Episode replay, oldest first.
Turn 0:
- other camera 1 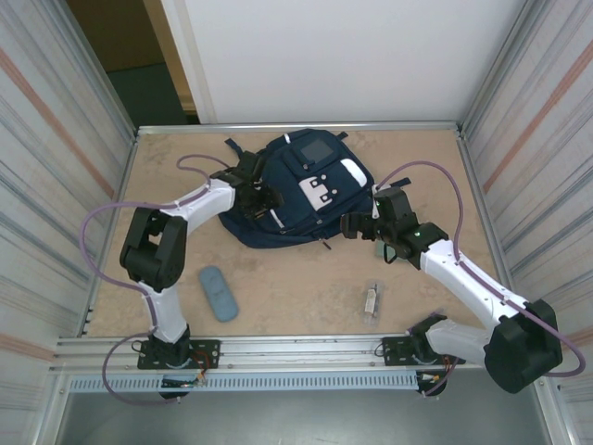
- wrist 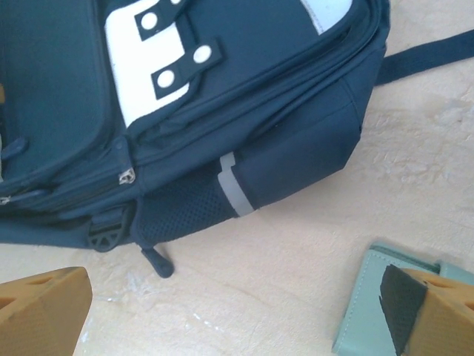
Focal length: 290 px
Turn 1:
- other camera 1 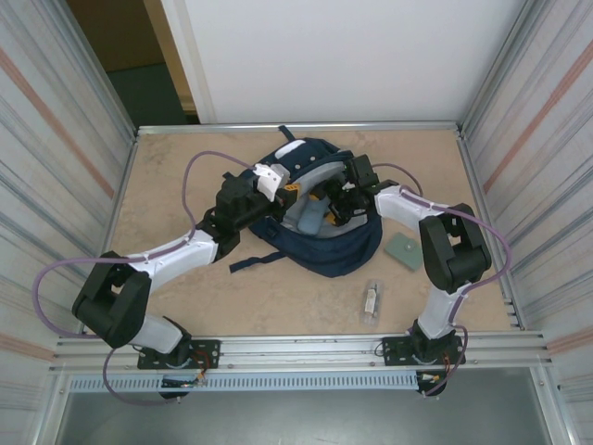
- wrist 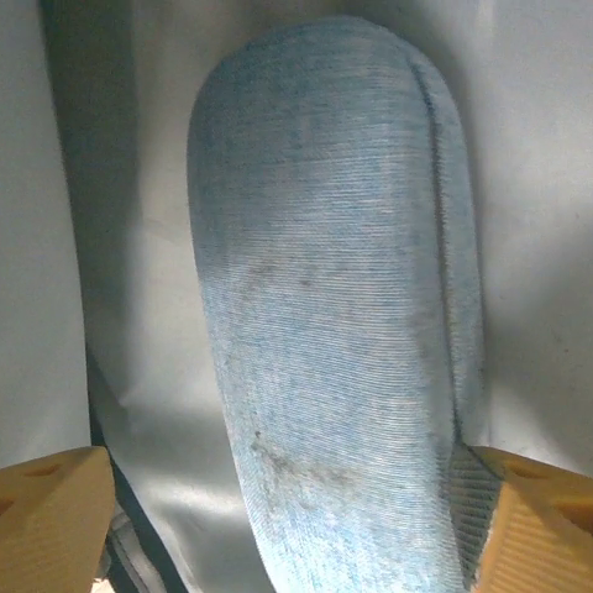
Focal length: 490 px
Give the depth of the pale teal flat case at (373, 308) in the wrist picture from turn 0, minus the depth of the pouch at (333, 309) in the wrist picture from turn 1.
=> 3.7 inches
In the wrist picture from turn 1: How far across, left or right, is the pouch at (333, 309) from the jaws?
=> Right: 0.4 inches
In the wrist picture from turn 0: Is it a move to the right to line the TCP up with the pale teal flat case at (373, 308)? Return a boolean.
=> True
